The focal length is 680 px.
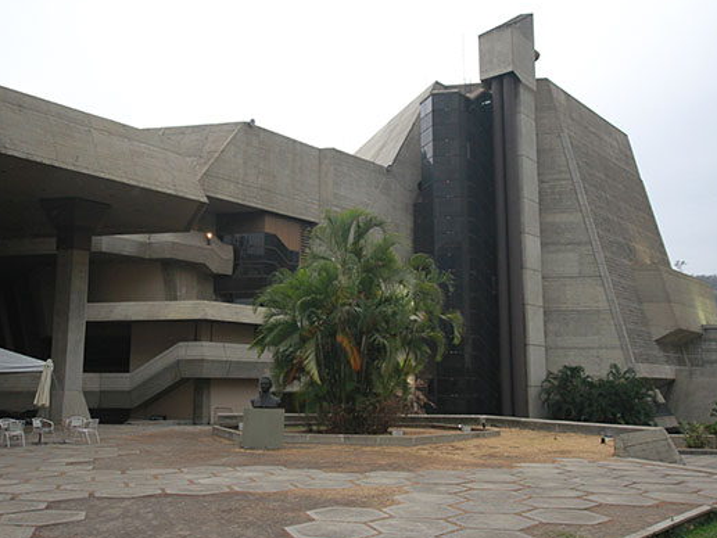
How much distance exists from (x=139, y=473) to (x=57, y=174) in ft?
38.4

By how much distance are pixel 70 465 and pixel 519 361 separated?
25091mm

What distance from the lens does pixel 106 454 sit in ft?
42.9

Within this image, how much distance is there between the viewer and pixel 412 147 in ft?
131

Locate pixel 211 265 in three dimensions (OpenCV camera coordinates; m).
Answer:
(-6.94, -0.16, 31.93)

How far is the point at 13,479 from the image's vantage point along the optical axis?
9264mm

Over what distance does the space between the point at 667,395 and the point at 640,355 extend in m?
4.20

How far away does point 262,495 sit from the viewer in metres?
7.85

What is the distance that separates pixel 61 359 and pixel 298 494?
16.9 meters

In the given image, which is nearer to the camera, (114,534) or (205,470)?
(114,534)

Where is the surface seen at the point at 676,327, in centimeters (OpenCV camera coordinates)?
(1665, 309, 3585)

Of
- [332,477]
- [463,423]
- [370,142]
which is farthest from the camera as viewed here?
[370,142]

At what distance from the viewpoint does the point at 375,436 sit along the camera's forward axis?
1616 cm

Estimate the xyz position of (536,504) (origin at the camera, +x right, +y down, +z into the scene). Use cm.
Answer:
(195, 258, 748)

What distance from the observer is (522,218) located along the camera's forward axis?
34.1 metres

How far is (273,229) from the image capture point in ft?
109

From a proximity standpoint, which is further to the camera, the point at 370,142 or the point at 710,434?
the point at 370,142

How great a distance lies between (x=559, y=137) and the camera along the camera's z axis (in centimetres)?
3724

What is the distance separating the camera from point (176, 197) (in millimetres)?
21289

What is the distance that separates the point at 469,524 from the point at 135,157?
55.1 ft

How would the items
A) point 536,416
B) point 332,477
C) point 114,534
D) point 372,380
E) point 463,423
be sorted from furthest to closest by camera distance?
1. point 536,416
2. point 463,423
3. point 372,380
4. point 332,477
5. point 114,534

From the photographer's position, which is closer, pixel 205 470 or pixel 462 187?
pixel 205 470

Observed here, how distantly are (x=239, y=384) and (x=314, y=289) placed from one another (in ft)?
46.6
